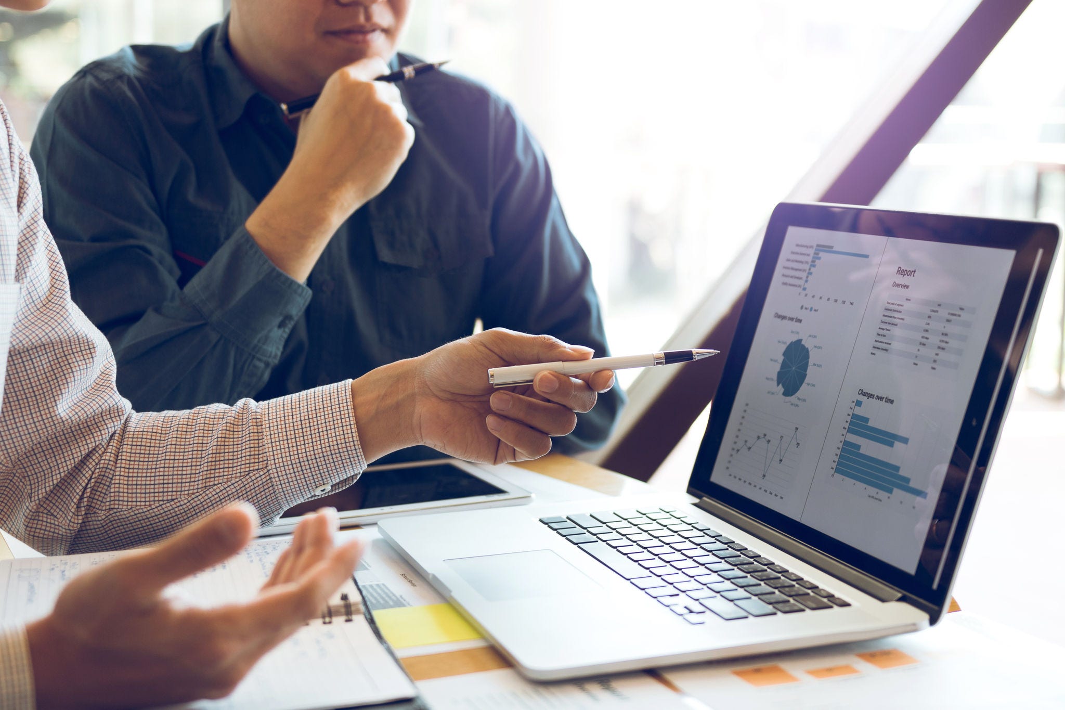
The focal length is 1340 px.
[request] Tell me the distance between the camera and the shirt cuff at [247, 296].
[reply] around 107.6 cm
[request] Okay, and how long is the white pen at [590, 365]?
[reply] around 14.3 cm
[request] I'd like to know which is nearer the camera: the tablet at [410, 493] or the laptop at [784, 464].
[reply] the laptop
